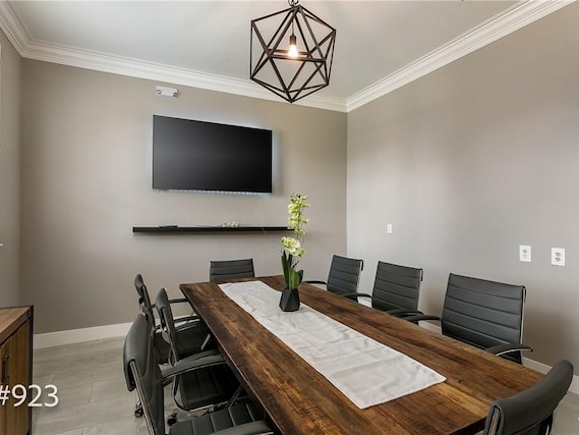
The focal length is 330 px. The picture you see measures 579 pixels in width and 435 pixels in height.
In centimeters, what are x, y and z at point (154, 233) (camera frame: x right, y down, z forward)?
(-152, 18, 373)

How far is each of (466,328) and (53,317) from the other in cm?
376

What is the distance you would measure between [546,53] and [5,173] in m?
4.53

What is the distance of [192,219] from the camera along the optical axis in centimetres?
395

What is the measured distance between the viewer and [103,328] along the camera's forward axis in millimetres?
3564

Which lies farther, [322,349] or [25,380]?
[25,380]

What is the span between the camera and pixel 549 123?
2.46 metres

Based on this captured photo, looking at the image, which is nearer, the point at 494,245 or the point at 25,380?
the point at 25,380

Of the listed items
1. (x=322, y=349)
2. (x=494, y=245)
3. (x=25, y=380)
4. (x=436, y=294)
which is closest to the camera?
(x=322, y=349)

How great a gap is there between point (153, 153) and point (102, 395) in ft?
7.84

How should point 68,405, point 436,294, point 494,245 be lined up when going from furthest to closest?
point 436,294 > point 494,245 > point 68,405

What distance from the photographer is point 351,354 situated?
140cm

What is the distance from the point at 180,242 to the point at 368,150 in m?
2.70

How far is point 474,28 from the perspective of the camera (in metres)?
2.88

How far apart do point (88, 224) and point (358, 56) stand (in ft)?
11.0

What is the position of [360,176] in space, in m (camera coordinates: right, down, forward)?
(1.01, -0.57, 4.56)

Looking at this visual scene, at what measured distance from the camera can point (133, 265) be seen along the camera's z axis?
3.68 meters

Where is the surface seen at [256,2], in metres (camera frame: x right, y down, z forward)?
(-0.25, -1.69, 2.58)

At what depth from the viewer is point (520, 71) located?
105 inches

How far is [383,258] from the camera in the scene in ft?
13.5

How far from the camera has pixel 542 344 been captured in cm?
252

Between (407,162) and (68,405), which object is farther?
(407,162)

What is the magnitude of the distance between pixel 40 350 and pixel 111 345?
64 centimetres
